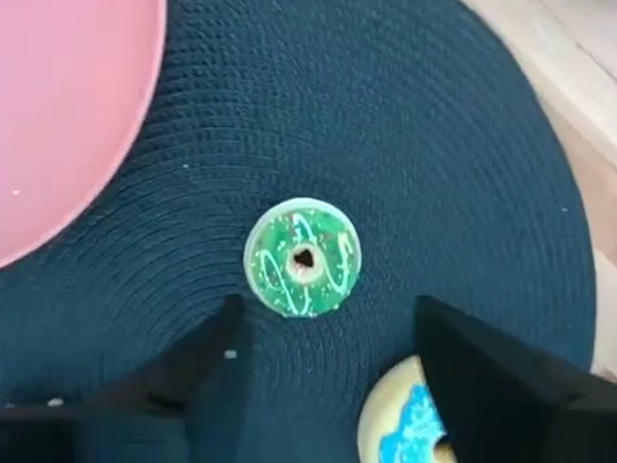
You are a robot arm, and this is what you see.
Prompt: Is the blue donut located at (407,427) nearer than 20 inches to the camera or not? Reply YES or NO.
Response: YES.

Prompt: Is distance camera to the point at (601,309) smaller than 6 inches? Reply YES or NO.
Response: NO.

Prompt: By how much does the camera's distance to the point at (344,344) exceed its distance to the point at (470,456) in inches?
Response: The point at (344,344) is farther by 5.0 inches.

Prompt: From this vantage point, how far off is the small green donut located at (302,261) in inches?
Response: It's about 7.2 inches away.

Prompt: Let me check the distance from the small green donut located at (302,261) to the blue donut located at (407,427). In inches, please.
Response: My estimate is 3.4 inches.

